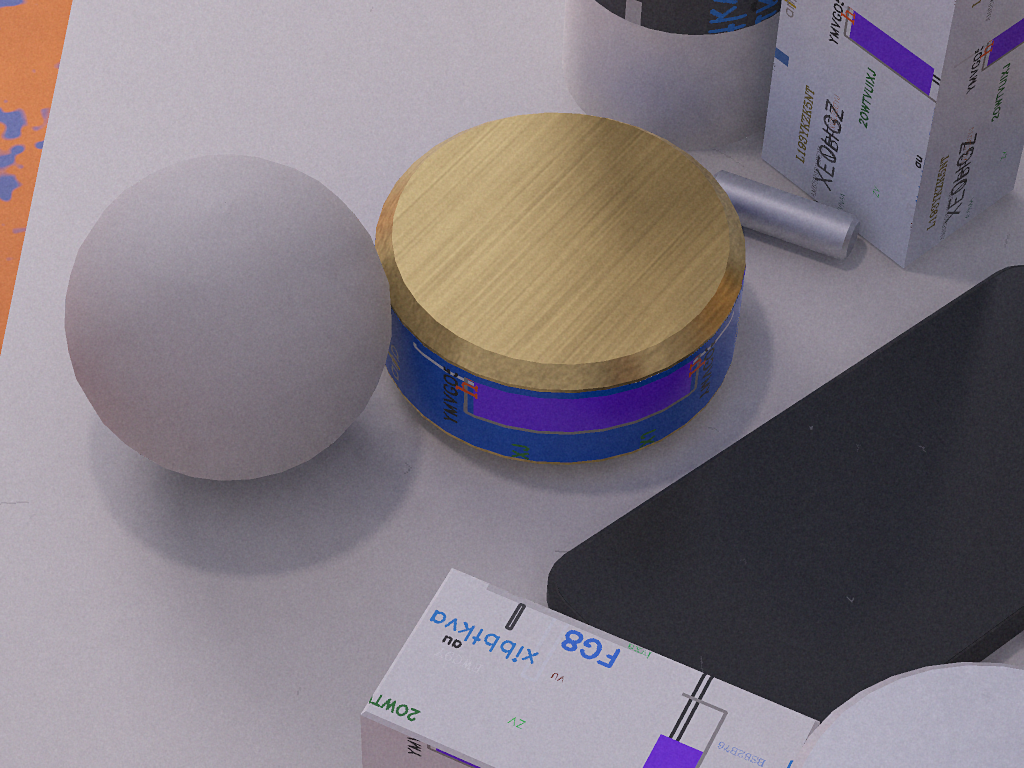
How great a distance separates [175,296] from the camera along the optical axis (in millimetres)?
587

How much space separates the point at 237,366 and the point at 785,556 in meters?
0.128

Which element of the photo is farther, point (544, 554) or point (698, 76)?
point (698, 76)

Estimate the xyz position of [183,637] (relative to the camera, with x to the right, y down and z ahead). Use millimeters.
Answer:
(-71, 55, 612)

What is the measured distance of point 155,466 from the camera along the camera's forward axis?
2.103 feet

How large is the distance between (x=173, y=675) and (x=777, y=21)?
21.8cm

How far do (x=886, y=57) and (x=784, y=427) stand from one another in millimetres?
88

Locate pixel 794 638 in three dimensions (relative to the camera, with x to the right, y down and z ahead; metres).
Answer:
(0.061, 0.055, 0.605)

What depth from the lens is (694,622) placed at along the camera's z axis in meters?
0.607

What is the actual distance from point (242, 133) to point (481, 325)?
115mm

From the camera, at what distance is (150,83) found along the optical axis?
2.355 feet

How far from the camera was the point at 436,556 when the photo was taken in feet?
2.057

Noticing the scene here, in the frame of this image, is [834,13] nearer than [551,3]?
Yes

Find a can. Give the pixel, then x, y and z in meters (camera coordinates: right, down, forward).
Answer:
(560, 287), at (0.011, -0.022, 0.631)

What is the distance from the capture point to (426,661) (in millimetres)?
544

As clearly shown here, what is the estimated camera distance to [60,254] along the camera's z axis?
681 mm

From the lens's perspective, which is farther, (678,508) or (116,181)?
(116,181)

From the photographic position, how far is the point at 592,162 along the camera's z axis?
656mm
